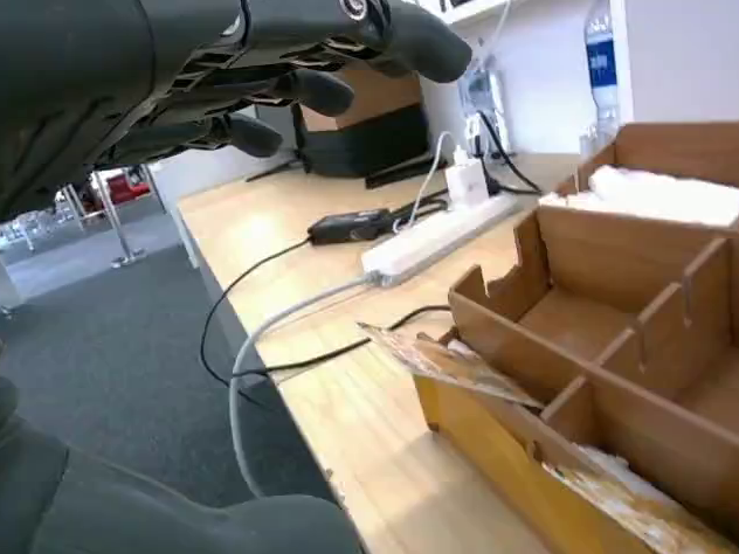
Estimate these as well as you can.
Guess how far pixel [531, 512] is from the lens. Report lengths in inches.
Approximately 8.7 inches.
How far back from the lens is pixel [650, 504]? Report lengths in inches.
Maybe 6.5 inches.
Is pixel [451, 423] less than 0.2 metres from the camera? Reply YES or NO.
NO.
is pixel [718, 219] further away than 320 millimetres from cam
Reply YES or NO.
NO.
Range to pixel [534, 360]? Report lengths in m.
It's 0.223 metres away.
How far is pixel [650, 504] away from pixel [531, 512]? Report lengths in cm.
They're about 6.5 centimetres apart.
